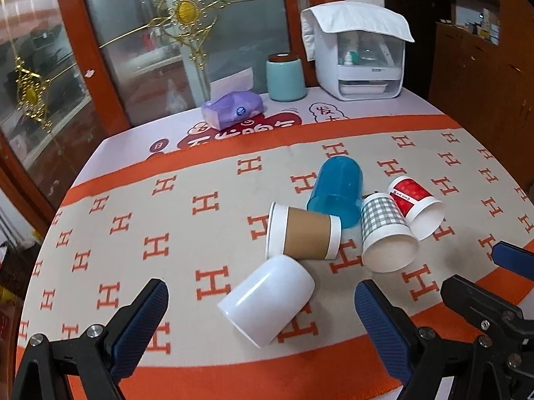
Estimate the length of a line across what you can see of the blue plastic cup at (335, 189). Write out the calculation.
Physical size ≈ 6.7 cm
Opposite edges: (315, 182), (362, 199)
Size in pixels = sqrt((362 - 315)^2 + (199 - 182)^2) = 50 px
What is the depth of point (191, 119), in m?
0.635
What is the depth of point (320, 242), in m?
0.254
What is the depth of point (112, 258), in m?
0.337
